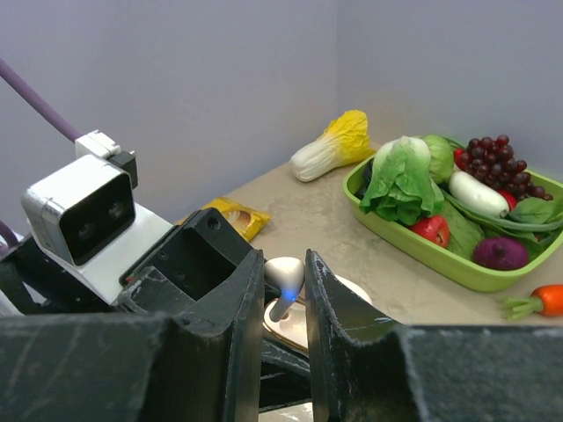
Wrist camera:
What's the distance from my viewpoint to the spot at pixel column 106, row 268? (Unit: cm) 18.0
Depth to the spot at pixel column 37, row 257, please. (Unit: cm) 21.3
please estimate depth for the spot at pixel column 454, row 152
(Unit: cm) 67.4
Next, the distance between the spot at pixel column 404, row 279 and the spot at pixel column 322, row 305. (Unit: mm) 540
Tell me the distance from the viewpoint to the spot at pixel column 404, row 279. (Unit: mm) 586
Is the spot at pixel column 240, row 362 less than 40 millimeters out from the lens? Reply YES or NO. NO.
